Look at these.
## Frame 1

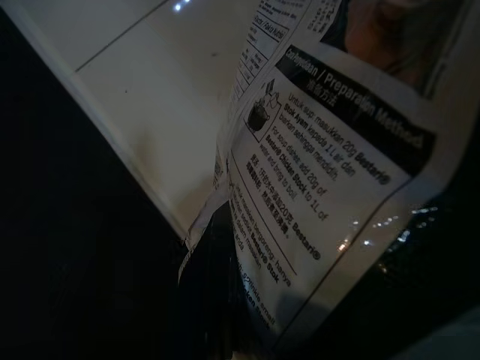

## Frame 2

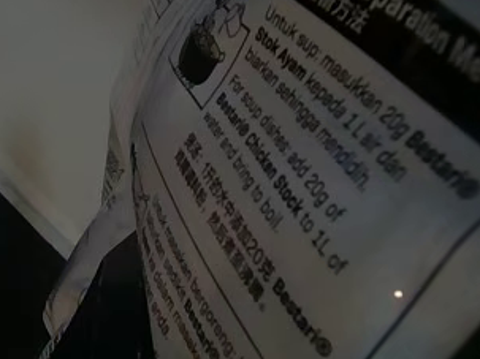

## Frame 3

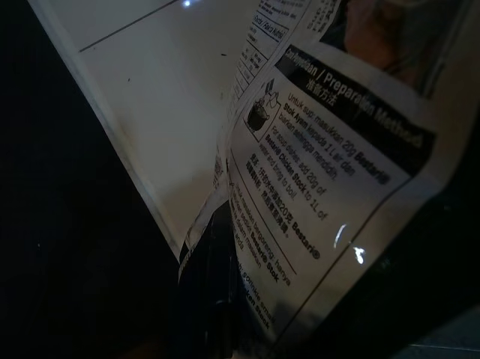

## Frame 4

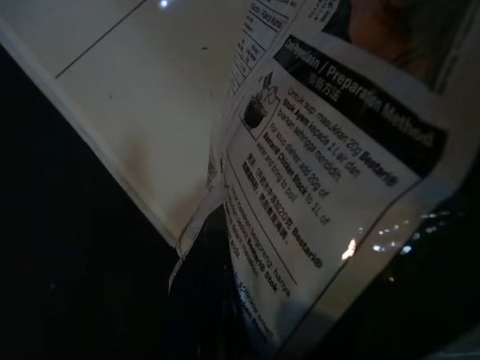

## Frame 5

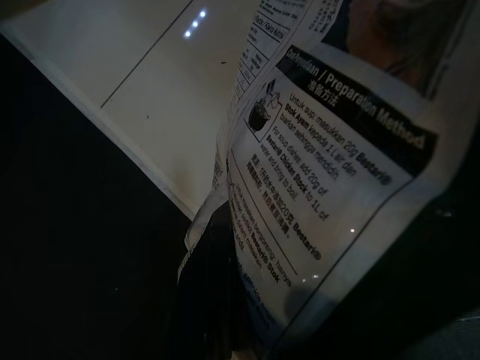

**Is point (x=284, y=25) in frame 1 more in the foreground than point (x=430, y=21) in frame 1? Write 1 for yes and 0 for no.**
0

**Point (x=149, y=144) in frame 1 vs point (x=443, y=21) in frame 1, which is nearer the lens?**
point (x=443, y=21) in frame 1

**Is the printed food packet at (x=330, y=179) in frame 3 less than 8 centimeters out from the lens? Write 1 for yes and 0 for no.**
1

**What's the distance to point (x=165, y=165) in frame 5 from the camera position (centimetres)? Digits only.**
68.1

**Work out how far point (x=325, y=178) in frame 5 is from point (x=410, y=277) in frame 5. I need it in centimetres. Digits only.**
2.6

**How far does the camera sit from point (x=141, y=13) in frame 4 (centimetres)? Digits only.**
58.9

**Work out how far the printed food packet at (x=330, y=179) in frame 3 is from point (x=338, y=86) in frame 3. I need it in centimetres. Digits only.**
2.0

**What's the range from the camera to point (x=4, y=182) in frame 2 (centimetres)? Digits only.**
64.3

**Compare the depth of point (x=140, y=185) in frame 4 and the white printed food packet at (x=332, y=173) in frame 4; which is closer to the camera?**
white printed food packet at (x=332, y=173) in frame 4

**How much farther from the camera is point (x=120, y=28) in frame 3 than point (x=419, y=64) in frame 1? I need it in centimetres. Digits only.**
51.3

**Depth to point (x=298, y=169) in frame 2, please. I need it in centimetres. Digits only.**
6.5

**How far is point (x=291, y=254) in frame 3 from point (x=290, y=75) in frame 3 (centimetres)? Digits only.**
4.3

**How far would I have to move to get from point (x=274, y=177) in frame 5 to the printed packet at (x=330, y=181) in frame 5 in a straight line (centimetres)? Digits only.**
1.3

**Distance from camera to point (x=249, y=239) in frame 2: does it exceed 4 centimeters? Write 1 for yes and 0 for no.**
1

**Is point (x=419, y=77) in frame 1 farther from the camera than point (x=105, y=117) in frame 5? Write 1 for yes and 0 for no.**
0

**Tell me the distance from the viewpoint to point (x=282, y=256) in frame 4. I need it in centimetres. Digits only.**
6.1

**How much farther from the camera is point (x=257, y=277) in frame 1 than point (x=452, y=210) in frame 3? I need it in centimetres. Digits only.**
2.1

